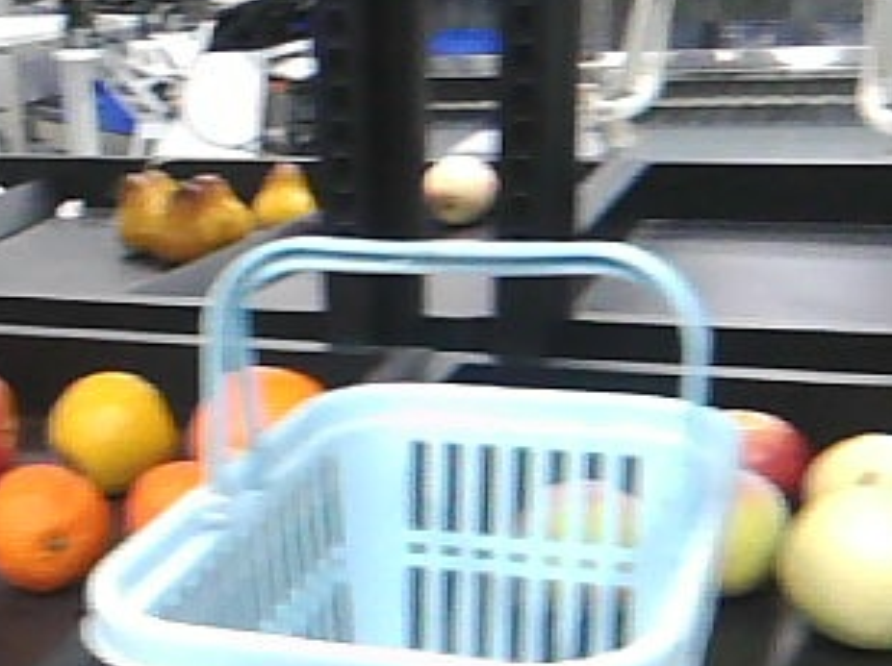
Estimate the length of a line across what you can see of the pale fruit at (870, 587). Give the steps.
Actual size ≈ 8.0 cm
Endpoints: (870, 488), (870, 647)
Size in pixels = 647 - 488 = 159 px
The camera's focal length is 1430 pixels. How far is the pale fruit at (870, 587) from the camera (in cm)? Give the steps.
Distance from the camera = focal length · actual size / size in pixels = 1430 · 8.0 / 159 = 71.9 cm
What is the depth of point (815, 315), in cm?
129.1
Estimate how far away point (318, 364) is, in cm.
105.8
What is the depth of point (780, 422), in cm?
86.8
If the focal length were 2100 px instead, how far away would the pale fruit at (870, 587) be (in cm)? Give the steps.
Distance from the camera = focal length · actual size / size in pixels = 2100 · 8.0 / 159 = 105.7 cm
